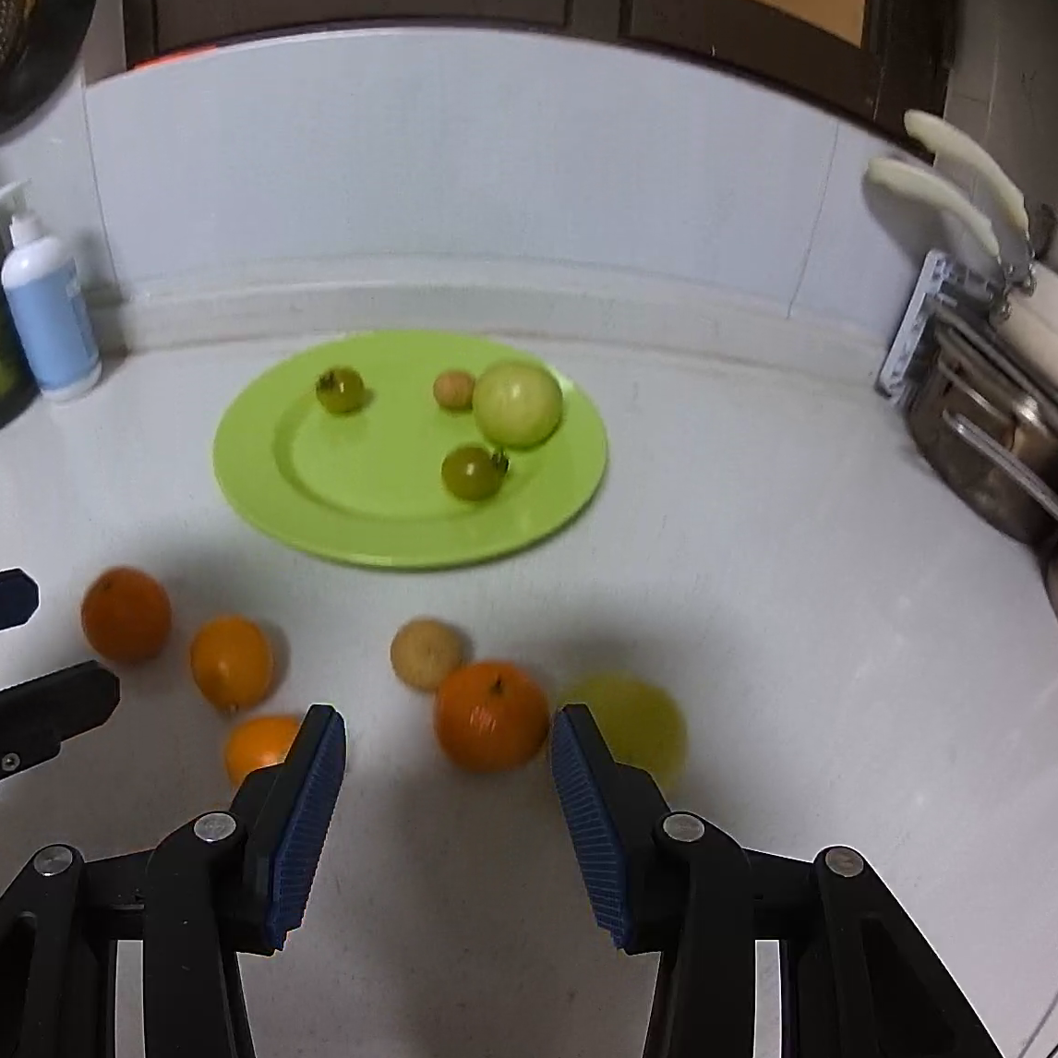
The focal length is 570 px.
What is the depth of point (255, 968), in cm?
14.6
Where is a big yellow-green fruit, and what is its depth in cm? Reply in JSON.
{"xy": [642, 724], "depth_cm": 16.4}
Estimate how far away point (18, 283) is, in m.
0.284
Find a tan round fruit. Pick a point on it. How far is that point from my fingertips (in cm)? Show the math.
Where the fingertips would meet: at (452, 722), depth ≈ 12.9 cm
Tan round fruit: at (426, 649), depth ≈ 20.9 cm
Ahead = object depth - fingertip depth = 20.9 - 12.9 = 8.0 cm
Right of the fingertips ≈ -0.9 cm
Down from the fingertips ≈ -0.5 cm
Total distance = √(ahead² + right² + down²) = √(8.0² + (-0.9)² + (-0.5)²) = 8.1 cm
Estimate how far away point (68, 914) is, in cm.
5.2
